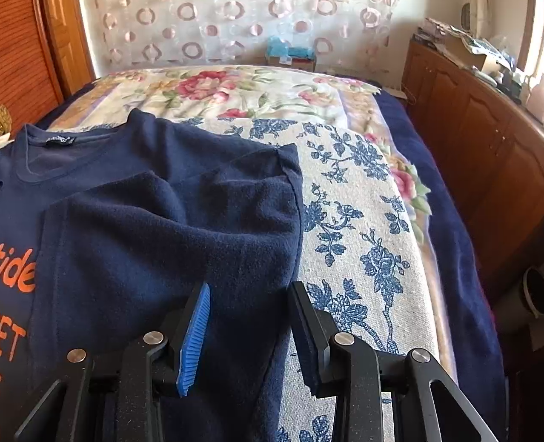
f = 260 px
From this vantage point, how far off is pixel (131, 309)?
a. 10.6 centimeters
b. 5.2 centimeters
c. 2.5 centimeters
a.
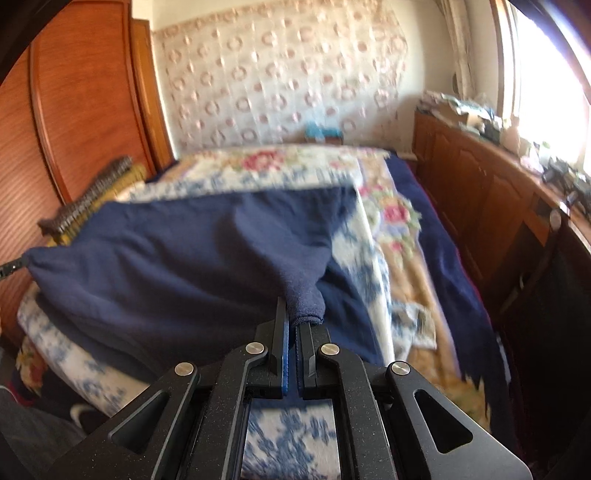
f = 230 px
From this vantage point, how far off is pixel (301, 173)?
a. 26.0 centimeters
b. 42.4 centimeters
b.
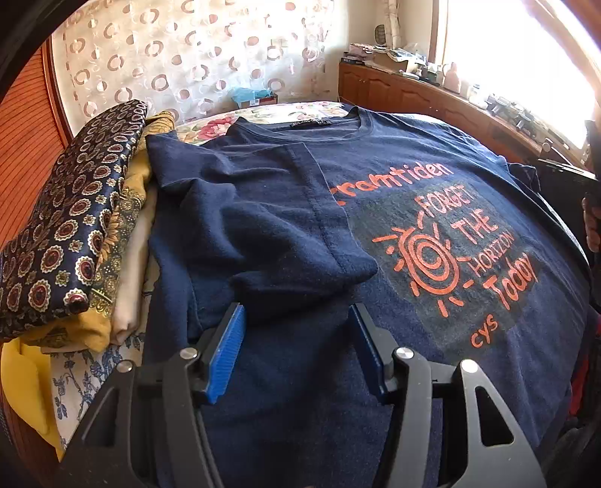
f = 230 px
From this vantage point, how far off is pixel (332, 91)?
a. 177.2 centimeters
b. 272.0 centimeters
a.
